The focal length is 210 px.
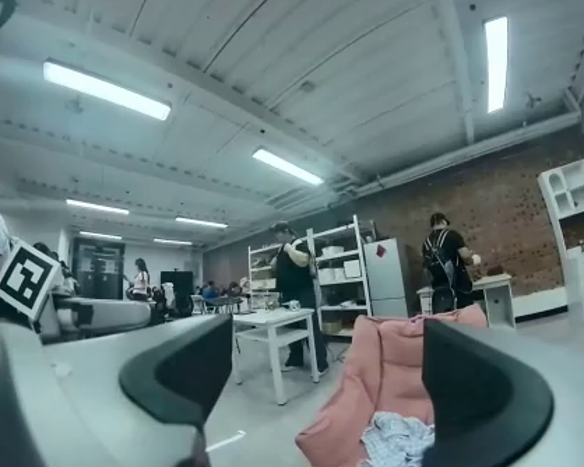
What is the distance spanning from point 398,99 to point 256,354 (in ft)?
12.939

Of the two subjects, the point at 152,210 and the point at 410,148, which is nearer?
the point at 410,148

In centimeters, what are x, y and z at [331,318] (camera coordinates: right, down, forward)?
(66.8, 149.4, 354.3)

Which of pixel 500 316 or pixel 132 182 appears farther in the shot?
pixel 132 182

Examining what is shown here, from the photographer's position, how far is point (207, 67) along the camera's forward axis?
4.985ft

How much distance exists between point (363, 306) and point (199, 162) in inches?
129.08

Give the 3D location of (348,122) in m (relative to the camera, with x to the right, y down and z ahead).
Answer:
(0.667, -1.362, 2.304)

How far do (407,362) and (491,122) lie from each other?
3.323 metres

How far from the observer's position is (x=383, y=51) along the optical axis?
1.331 metres

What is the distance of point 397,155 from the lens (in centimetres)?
304.7

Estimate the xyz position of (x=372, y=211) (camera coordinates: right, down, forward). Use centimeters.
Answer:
(144.2, -38.4, 359.4)

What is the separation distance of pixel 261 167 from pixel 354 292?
2536 mm

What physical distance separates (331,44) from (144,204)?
4.810 m

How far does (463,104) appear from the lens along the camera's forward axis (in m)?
1.617

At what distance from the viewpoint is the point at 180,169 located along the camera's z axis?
3.202m

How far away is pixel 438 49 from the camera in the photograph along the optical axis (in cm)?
119.7

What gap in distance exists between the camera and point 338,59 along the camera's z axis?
4.808 ft

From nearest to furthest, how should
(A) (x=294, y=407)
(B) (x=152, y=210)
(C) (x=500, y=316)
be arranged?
(A) (x=294, y=407) < (C) (x=500, y=316) < (B) (x=152, y=210)

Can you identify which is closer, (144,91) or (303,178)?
(144,91)

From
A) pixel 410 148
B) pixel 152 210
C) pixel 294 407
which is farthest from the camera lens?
pixel 152 210

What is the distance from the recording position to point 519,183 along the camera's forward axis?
1.889 metres

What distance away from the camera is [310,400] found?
1.646m

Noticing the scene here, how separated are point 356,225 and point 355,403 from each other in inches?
104.19
